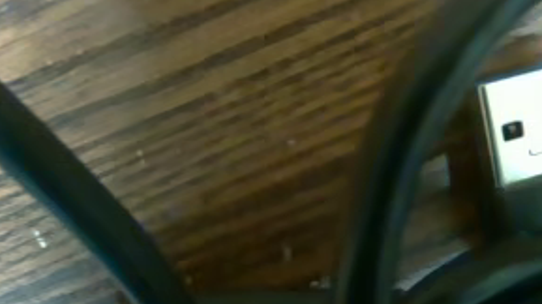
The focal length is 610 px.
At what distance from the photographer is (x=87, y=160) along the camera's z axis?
0.084m

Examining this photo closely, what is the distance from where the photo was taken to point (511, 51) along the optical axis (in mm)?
73

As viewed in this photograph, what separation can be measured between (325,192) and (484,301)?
0.082 feet

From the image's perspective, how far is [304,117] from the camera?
79mm

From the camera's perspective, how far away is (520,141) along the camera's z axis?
70mm

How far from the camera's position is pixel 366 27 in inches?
2.92

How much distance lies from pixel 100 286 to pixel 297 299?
1.22 inches

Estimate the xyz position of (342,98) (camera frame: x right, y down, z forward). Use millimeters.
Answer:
(9, -7, 78)

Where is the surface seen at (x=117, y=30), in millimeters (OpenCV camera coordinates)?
(-19, -15, 78)

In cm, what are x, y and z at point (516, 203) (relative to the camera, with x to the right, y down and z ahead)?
(3.0, 0.6, 7.2)

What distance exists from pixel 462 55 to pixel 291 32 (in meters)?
0.021

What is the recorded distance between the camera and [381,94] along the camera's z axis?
2.94 inches

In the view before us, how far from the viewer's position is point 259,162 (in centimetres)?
8.2

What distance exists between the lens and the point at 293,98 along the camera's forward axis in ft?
0.257

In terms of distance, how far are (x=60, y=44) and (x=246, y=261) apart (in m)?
0.038

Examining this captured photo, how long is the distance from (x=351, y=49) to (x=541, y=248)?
1.32 inches

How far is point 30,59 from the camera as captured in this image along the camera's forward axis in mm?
80
